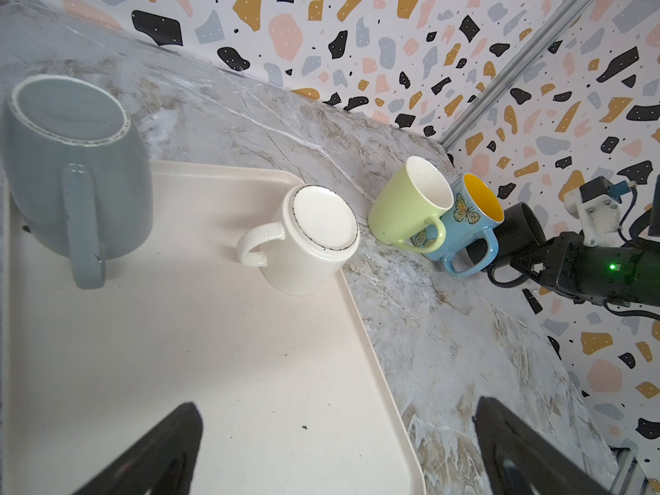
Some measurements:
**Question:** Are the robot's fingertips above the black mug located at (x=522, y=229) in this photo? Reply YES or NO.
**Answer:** NO

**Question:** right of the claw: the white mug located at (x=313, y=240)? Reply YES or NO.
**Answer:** NO

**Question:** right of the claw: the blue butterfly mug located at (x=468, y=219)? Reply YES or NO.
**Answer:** YES

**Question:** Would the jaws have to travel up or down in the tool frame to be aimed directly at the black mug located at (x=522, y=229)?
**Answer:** down

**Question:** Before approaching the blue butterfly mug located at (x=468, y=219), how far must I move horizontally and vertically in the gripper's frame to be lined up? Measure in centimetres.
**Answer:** right by 17.6 cm, then down by 4.0 cm

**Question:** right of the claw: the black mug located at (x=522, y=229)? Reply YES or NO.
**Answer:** YES

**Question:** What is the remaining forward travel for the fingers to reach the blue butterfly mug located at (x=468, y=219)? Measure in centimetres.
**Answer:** 30.0 cm

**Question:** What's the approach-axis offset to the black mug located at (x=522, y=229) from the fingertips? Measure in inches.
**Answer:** 12.7 in

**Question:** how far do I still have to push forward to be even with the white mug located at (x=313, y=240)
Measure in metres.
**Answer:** 0.156 m

